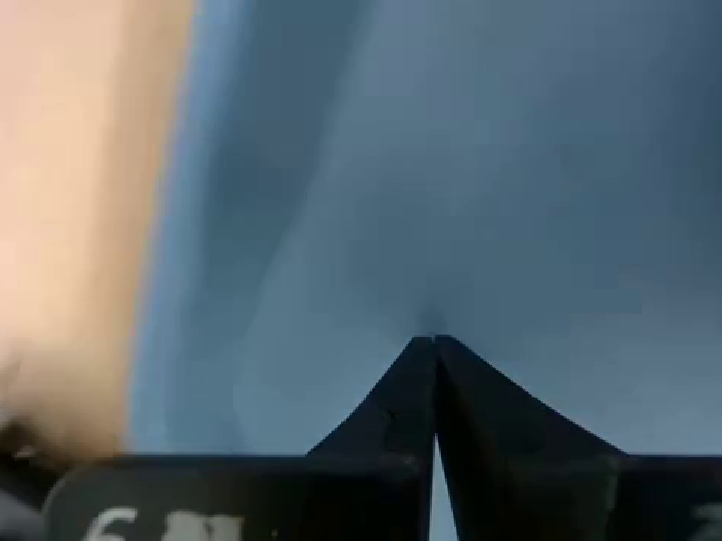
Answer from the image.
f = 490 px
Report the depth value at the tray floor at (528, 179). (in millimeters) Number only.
96
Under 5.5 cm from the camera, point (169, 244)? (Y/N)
N
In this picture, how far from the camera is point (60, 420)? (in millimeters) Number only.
163
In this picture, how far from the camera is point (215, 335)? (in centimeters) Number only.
13.2
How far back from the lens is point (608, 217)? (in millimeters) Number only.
95
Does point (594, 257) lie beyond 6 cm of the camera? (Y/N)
Y
